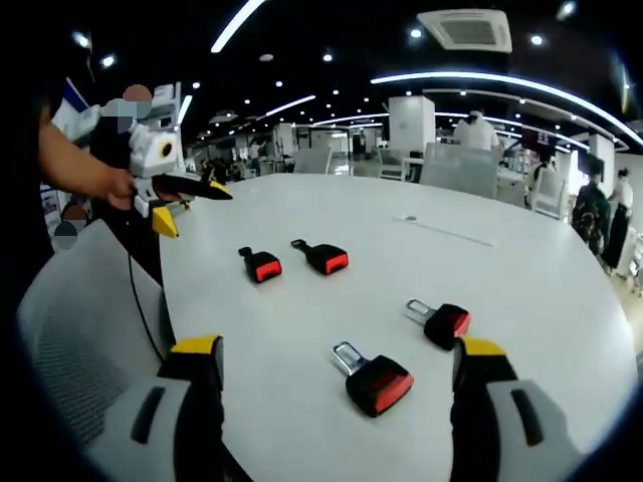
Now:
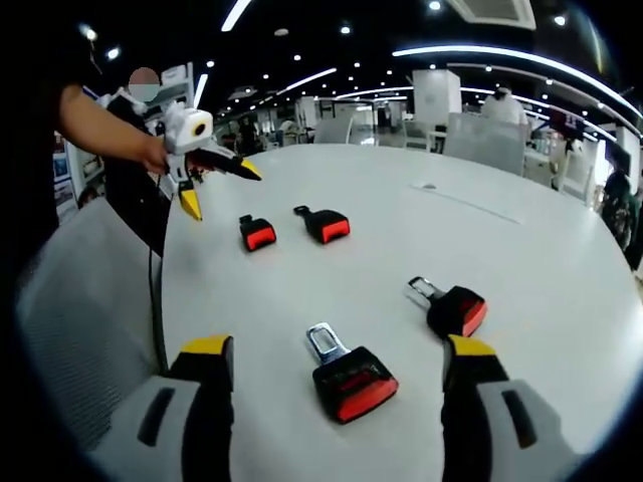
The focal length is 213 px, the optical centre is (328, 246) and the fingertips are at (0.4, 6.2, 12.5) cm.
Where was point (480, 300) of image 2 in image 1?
[465, 313]
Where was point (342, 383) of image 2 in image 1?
[371, 384]
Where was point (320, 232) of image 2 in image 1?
[324, 265]
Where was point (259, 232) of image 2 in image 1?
[267, 265]
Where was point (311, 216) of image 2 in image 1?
[310, 250]
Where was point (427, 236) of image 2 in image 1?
[414, 264]
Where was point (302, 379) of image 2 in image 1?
[332, 388]
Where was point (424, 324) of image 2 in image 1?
[423, 337]
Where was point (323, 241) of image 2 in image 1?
[325, 273]
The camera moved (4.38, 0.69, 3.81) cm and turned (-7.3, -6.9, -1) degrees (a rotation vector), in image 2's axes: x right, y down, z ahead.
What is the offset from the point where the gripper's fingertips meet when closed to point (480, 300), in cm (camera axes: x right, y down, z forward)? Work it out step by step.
Same point in image 1: (465, 313)
Lens distortion: noticeable, but triangulation still works here
With the camera's turn undone = (465, 313) rotated by (7.3, 6.9, 1) degrees = (498, 291)
Parallax in x = 498 - 480 = 18 px
Pixels from centre = 498 - 328 = 170 px
Depth = (focal length * move right - pixels from centre * move ahead) / parallax = (213 * 4.38 - 170 * 3.81) / 18 = (932.94 - 647.7) / 18 = 285.24 / 18 = 15.8 cm
Right of the camera ~ 14.3 cm
Down from the camera ~ 5.1 cm
From the fingertips = (right, down, depth) - fingertips = (14.3, 5.1, 15.8) - (0.4, 6.2, 12.5) = (13.9, -1.1, 3.3) cm
If I closed now, would that point be between the fingertips? no
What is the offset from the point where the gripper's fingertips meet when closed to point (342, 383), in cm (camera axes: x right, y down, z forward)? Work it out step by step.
Same point in image 1: (371, 384)
Lens distortion: too large to triangulate
Depth by eye ~ 11.7 cm
Right of the camera ~ 0.9 cm
Down from the camera ~ 8.9 cm
From the fingertips = (right, down, depth) - fingertips = (0.9, 8.9, 11.7) - (0.4, 6.2, 12.5) = (0.5, 2.7, -0.8) cm
If I closed now, would that point be between the fingertips? no
